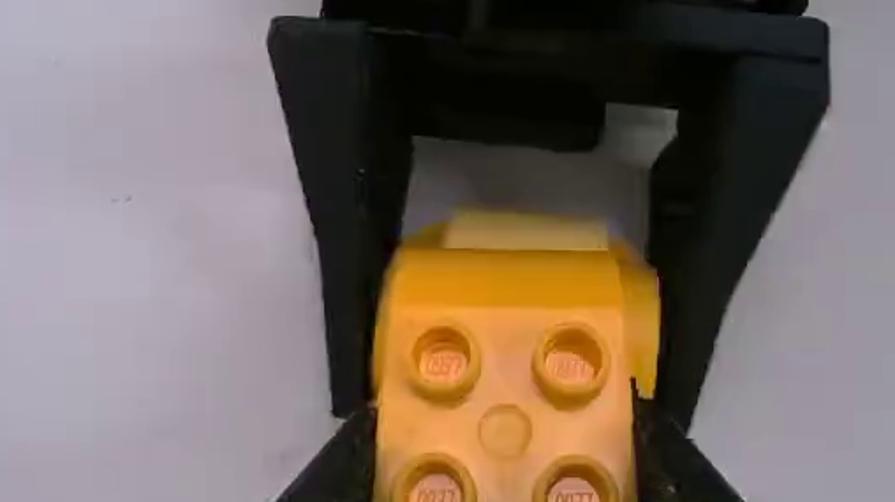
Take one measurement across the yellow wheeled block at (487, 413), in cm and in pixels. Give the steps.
Real size ≈ 3.1 cm
Edges: (380, 408), (631, 421)
Size in the image = sqrt((631 - 380)^2 + (421 - 408)^2) = 251 px
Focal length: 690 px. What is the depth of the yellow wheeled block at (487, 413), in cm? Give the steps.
Depth = focal length * real size / size in the image = 690 * 3.1 / 251 = 8.5 cm
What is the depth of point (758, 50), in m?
0.127
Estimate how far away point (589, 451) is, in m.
0.083
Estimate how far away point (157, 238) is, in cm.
18.3
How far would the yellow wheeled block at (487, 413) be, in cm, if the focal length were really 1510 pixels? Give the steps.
Depth = focal length * real size / size in the image = 1510 * 3.1 / 251 = 18.6 cm
